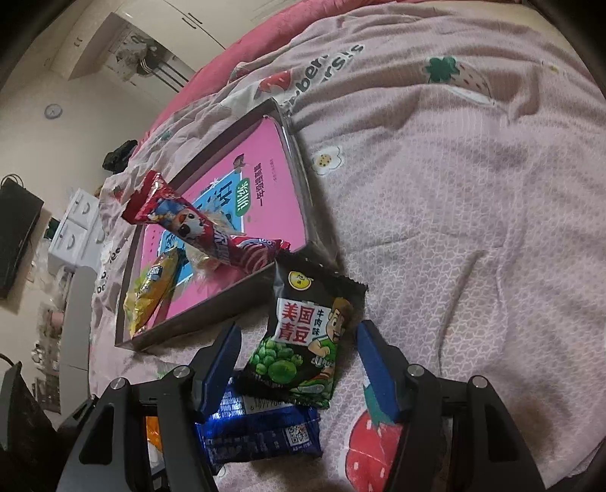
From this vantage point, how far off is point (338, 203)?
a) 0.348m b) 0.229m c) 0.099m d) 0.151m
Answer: d
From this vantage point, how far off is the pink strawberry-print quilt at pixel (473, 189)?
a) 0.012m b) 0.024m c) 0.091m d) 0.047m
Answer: c
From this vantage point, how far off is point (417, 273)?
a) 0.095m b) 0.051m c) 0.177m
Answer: a
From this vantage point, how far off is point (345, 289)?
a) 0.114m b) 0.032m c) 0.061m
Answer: a
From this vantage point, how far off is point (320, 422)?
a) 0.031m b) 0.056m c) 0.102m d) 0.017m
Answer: c
